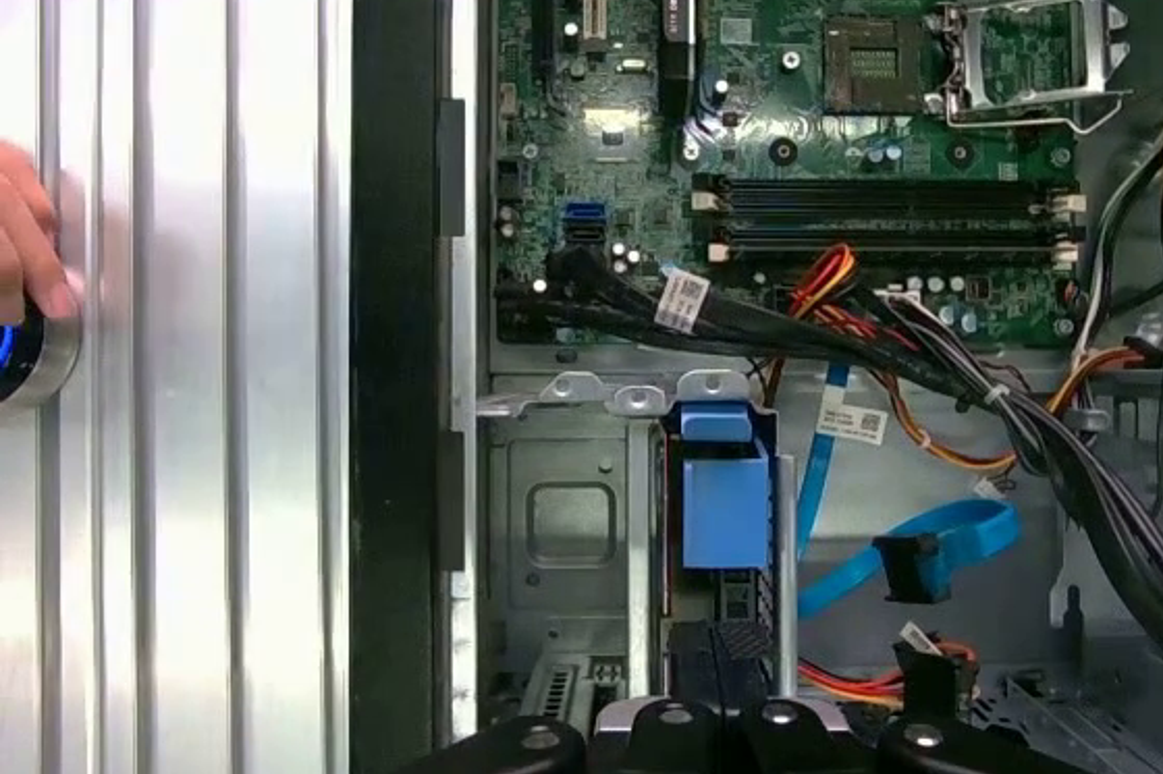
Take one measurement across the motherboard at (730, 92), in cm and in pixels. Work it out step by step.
True size ≈ 23.3 cm
Edge pixels: (497, 92), (1072, 92)
Size in pixels = 1072 - 497 = 575 px
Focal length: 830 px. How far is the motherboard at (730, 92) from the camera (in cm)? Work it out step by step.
Depth = focal length * true size / size in pixels = 830 * 23.3 / 575 = 33.6 cm
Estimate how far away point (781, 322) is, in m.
0.268
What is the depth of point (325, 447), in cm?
35.6
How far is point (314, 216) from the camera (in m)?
0.358
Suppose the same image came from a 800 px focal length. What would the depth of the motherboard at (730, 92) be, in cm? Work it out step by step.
Depth = focal length * true size / size in pixels = 800 * 23.3 / 575 = 32.4 cm
